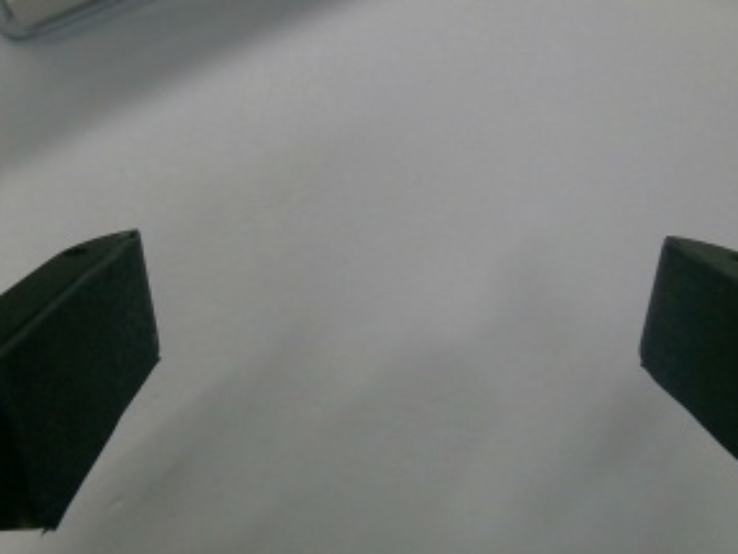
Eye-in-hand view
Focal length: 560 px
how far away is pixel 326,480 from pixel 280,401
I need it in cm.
2.0 centimeters
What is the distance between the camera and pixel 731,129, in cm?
17.1 centimeters
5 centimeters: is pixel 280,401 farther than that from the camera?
yes
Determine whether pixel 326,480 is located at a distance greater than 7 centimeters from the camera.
yes
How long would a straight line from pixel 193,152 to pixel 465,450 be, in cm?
10.7 centimeters
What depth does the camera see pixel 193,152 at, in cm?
15.7 centimeters
